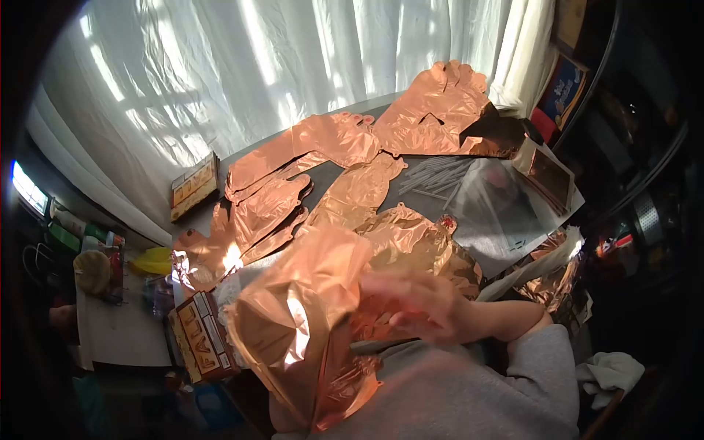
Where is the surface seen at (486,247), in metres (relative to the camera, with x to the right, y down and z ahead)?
(0.264, 0.061, 0.409)

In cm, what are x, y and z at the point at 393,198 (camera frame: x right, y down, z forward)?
(7.5, -4.1, 47.3)

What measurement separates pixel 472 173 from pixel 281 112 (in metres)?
0.549

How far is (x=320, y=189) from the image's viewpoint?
0.504m

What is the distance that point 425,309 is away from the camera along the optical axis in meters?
0.198

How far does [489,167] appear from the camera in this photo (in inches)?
19.02

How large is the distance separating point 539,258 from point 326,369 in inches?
30.94

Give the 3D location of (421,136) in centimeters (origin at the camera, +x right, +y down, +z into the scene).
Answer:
(16.3, -20.8, 53.5)

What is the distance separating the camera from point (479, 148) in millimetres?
503

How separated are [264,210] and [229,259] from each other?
0.145 metres

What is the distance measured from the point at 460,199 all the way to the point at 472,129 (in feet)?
0.758

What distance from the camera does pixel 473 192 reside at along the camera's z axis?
455 millimetres

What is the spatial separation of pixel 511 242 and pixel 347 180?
396 mm

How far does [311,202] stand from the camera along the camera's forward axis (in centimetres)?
49.3

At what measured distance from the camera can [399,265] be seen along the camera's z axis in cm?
41.2

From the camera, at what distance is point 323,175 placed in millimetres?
519

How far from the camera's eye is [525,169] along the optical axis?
18.02 inches
